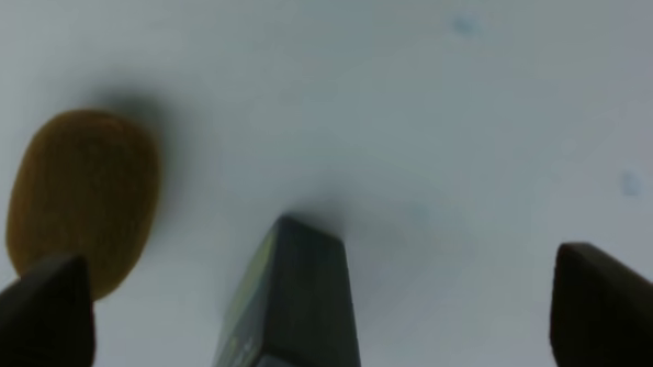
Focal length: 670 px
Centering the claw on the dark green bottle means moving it four millimetres left and seventy millimetres down.
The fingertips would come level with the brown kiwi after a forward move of one hundred twelve millimetres.
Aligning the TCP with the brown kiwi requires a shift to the left.
